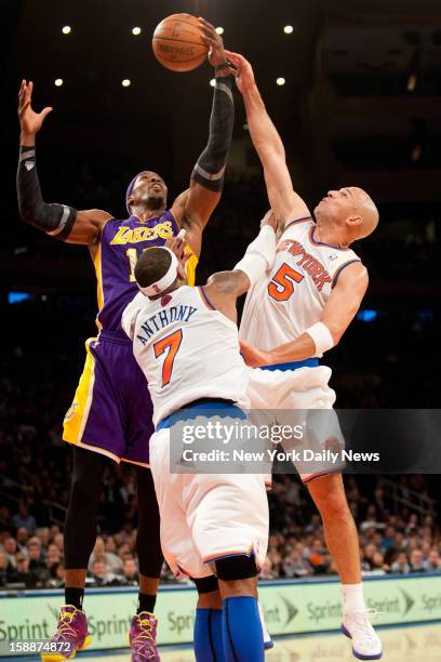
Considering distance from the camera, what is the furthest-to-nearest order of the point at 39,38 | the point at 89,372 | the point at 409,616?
the point at 39,38 → the point at 409,616 → the point at 89,372

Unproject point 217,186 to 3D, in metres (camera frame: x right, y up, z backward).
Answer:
(-0.02, 0.96, -5.88)

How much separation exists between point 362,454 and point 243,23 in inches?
439

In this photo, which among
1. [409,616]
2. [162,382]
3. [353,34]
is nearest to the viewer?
[162,382]

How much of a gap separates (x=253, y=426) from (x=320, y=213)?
1.85 meters

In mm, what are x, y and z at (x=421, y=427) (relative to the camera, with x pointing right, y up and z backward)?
(3968, -1915, -17547)

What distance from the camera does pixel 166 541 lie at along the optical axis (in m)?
4.57

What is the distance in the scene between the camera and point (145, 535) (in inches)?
221

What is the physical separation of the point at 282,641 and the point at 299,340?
5.84 m

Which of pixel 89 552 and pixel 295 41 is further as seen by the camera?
pixel 295 41

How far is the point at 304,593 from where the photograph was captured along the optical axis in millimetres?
11102

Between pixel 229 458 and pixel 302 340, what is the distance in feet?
3.46

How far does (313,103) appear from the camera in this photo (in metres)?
22.4

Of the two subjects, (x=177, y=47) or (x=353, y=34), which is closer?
(x=177, y=47)

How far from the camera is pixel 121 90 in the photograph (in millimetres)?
20359

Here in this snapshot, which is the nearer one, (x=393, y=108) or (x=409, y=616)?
(x=409, y=616)

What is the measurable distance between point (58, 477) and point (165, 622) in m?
6.76

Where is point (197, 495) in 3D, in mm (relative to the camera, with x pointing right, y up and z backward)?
(-114, -805, -4332)

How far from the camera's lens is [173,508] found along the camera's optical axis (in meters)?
4.51

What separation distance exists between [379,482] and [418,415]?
11.7 feet

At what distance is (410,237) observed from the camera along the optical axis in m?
23.7

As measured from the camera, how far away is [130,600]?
30.9 ft

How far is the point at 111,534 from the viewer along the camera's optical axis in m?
14.0
